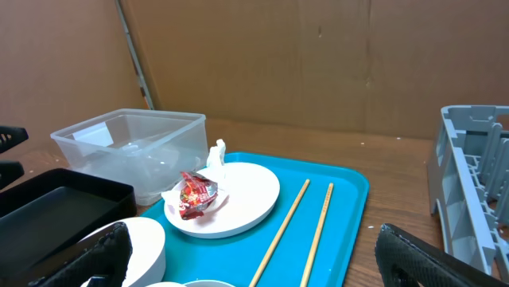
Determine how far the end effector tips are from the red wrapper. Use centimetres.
29.4 centimeters.

